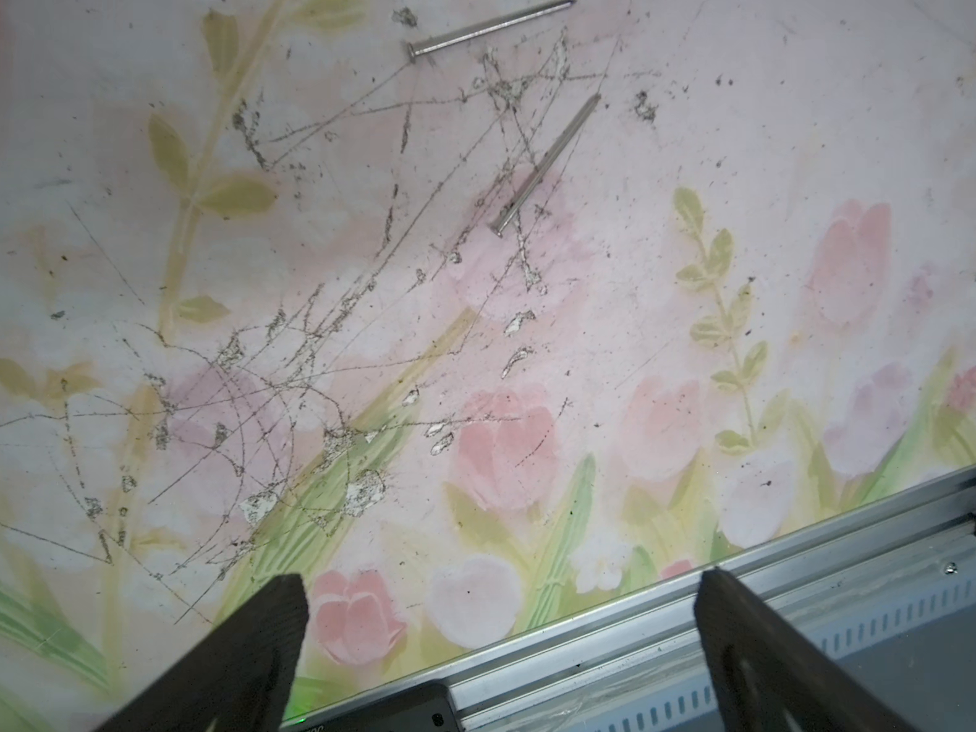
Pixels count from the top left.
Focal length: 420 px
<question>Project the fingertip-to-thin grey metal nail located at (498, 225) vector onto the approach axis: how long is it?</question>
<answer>142 mm or so.</answer>
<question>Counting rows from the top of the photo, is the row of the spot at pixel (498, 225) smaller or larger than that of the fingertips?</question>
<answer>The row number is smaller for the spot at pixel (498, 225).</answer>
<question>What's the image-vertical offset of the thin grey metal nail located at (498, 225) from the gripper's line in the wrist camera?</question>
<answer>Estimate: 53 mm up.</answer>
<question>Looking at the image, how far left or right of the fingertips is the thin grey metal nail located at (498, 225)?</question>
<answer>About 1 mm left, I think.</answer>
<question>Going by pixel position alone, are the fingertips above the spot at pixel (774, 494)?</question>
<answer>No.</answer>
